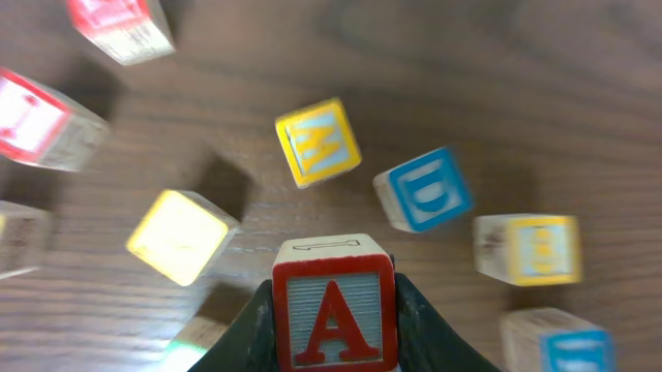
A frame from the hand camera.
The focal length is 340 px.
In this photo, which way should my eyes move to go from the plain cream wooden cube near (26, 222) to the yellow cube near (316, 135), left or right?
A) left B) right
B
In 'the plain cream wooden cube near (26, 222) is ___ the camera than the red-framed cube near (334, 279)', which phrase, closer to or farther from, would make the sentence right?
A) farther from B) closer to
A
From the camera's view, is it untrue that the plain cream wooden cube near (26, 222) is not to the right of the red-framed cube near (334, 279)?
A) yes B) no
B
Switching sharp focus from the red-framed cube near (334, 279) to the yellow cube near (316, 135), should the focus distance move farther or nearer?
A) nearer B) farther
B
